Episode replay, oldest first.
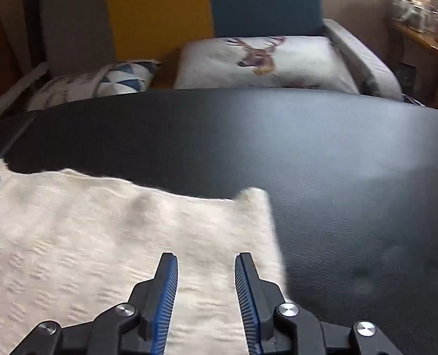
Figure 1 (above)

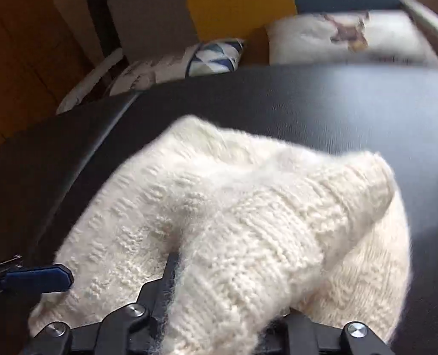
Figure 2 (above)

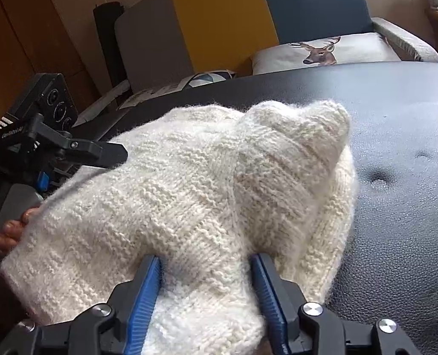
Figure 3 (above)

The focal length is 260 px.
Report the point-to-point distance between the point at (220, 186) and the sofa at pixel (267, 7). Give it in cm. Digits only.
96
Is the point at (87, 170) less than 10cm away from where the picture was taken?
No
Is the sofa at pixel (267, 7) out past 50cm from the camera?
Yes
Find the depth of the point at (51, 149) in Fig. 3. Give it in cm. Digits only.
16
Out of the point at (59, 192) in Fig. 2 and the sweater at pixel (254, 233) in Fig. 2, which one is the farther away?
point at (59, 192) in Fig. 2
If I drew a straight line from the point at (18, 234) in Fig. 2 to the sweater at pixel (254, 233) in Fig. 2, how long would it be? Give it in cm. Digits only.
42
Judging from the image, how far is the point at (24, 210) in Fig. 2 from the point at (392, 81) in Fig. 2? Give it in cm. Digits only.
61
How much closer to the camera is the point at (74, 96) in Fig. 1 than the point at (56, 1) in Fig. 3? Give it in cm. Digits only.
52
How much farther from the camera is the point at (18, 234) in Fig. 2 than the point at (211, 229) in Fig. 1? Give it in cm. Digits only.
12
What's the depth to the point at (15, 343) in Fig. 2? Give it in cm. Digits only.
19
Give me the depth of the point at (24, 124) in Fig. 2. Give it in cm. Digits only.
105
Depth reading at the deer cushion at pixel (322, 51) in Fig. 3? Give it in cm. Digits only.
69
